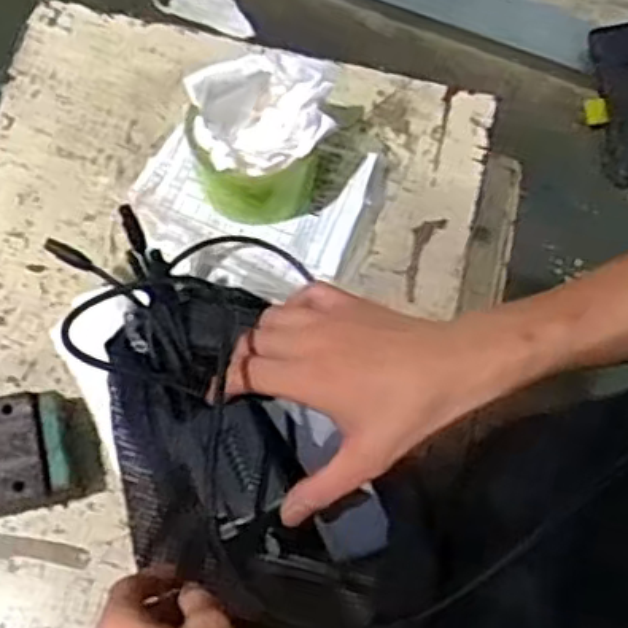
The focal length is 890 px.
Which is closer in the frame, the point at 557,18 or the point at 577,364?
the point at 577,364

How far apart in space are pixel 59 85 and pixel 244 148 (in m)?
0.18

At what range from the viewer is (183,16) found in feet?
5.65

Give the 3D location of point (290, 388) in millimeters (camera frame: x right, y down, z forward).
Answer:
(-13, 40, 481)

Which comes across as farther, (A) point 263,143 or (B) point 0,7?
(B) point 0,7

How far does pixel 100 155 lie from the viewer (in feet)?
2.21

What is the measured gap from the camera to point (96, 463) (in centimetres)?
60.9

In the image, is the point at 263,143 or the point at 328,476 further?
the point at 263,143

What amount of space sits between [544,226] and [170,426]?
1.24m

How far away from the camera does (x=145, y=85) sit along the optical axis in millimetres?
694

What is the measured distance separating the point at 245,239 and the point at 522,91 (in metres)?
1.17

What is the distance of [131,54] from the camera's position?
2.317 ft

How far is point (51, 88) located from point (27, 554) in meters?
0.35

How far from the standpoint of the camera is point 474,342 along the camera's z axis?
47.0 centimetres

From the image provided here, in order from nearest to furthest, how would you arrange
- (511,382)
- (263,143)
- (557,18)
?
(511,382)
(263,143)
(557,18)

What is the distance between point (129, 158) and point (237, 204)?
0.09 metres

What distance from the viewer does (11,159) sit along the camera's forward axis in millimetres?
670

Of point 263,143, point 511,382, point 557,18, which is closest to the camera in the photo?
point 511,382

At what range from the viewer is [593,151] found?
5.428 ft

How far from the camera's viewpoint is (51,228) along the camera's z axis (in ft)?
2.15

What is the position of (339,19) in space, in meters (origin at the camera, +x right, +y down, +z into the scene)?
(0.050, -0.586, 1.770)

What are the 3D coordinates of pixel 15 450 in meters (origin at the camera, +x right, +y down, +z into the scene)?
(-0.189, 0.086, 0.557)

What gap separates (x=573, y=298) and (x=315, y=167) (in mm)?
264
